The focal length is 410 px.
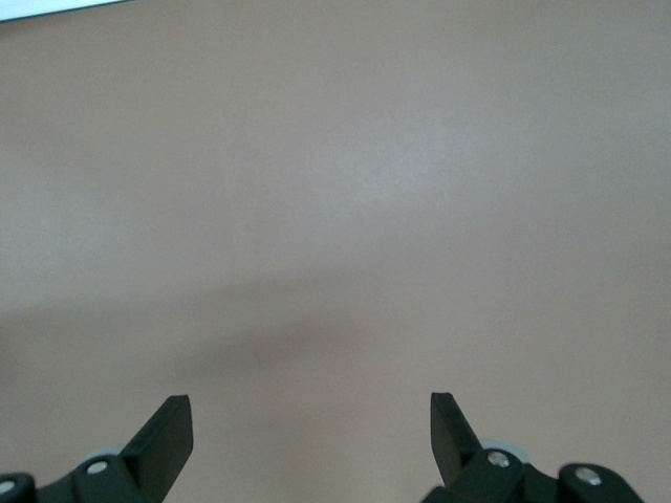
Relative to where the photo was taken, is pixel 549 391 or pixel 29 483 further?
pixel 549 391

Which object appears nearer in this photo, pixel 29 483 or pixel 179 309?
pixel 29 483

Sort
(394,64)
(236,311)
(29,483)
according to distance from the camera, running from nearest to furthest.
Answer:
(29,483) < (394,64) < (236,311)

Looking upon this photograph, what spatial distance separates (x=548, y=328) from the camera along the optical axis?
0.616 meters

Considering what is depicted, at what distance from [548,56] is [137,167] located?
0.624m

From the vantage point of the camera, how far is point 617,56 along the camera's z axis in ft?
1.888

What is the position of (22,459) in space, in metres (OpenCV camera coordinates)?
(-0.513, 0.336, 0.655)

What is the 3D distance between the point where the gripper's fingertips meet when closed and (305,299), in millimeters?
458

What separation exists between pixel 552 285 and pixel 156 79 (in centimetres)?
66.5

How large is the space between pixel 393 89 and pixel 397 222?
19.3 centimetres

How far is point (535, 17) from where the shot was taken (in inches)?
22.55

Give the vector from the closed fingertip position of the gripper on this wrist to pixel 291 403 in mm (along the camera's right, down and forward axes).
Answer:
(-62, 178, 473)

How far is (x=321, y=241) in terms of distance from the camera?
2.004ft

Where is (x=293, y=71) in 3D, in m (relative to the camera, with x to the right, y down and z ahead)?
(-0.066, -0.264, 0.587)

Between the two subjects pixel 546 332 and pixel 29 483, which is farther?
pixel 546 332

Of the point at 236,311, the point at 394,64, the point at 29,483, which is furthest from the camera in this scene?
the point at 236,311

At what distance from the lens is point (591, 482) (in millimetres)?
92

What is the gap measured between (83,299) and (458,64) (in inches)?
26.28

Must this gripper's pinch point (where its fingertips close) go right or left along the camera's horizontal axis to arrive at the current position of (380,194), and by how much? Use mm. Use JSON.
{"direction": "right", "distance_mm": 73}

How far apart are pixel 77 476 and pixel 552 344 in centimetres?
65.6

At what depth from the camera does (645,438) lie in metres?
0.631

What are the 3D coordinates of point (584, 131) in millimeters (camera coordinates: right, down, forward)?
(359, -178, 587)

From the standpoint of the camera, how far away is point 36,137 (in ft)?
1.982

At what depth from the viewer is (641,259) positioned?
60.3cm

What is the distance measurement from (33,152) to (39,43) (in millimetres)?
158

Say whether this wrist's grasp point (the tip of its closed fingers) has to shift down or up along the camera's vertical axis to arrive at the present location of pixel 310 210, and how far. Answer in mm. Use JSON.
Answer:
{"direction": "up", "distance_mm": 124}

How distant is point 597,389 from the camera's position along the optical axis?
62.4 cm
